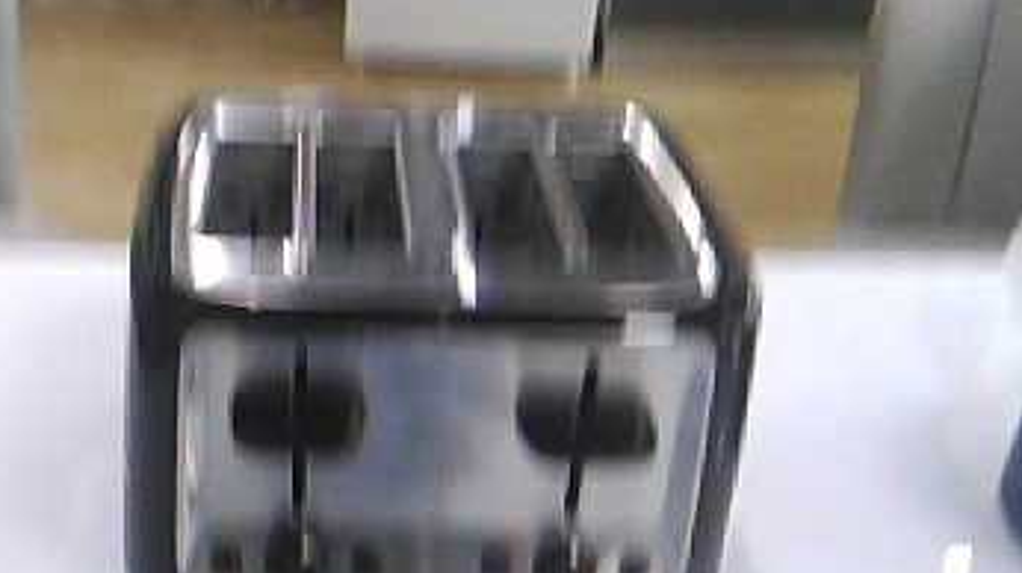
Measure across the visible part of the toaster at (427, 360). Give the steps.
True span ≈ 24.4 cm
Opposite edges: (131, 351), (748, 370)
Apparent span = √((748 − 131)² + (370 − 351)²) = 617 px
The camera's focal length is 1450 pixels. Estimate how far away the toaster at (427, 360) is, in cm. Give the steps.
Distance from the camera = focal length × true span ÷ apparent span = 1450 × 24.4 ÷ 617 = 57.3 cm
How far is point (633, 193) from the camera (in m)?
0.665
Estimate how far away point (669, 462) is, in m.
0.593
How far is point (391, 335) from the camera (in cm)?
56.2
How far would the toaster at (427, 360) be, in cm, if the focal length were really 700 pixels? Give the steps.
Distance from the camera = focal length × true span ÷ apparent span = 700 × 24.4 ÷ 617 = 27.7 cm
